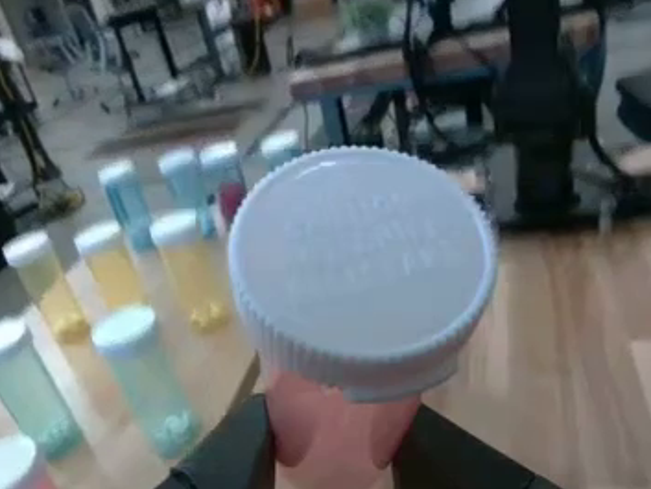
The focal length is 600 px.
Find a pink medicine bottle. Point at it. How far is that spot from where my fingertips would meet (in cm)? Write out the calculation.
Where the fingertips would meet: pixel (343, 428), depth: about 11.0 cm
Pink medicine bottle: pixel (343, 421), depth: about 7.7 cm
Forward = object depth - fingertip depth = 7.7 - 11.0 = -3.3 cm
Right of the fingertips: about -0.3 cm
Down from the fingertips: about -0.6 cm
Straight-line distance = sqrt(forward^2 + right^2 + down^2) = sqrt((-3.3)^2 + (-0.3)^2 + (-0.6)^2) = 3.4 cm
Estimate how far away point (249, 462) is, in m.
0.077
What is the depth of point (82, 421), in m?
0.289
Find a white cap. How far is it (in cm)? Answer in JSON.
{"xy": [362, 270], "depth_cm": 5.7}
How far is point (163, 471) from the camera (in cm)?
24.6
